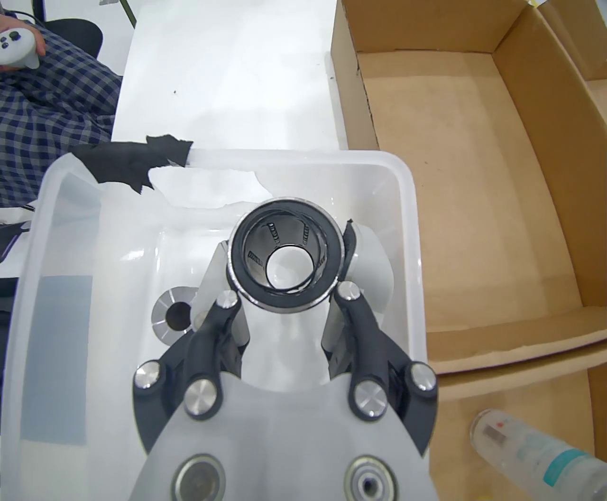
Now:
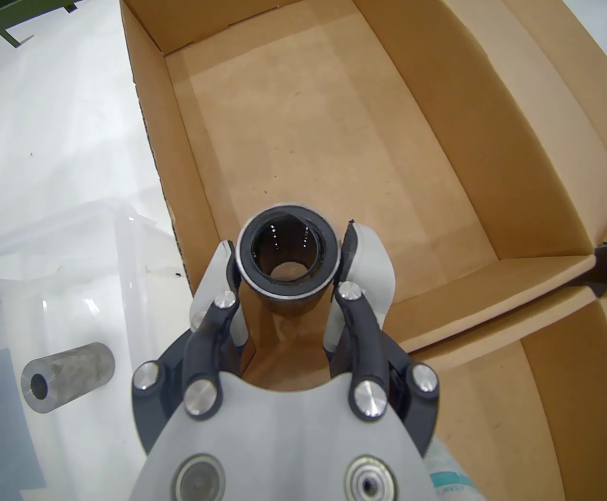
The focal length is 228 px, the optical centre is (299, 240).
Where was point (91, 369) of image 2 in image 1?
hidden
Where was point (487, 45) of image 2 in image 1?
out of view
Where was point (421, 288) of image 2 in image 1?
[528, 315]
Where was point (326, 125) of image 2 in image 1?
[469, 157]
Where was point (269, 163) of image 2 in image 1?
[418, 173]
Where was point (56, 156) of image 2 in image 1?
[203, 101]
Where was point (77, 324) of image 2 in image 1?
[192, 266]
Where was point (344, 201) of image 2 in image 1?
[478, 224]
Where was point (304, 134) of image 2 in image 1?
[451, 159]
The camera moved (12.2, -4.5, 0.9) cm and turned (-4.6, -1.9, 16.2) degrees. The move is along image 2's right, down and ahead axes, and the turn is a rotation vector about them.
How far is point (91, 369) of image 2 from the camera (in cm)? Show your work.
Same point in image 1: hidden, so can't triangulate
Depth by eye ≈ 16.2 cm
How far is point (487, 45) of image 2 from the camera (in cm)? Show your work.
Same point in image 1: out of view, so can't triangulate
Depth by eye ≈ 12.7 cm
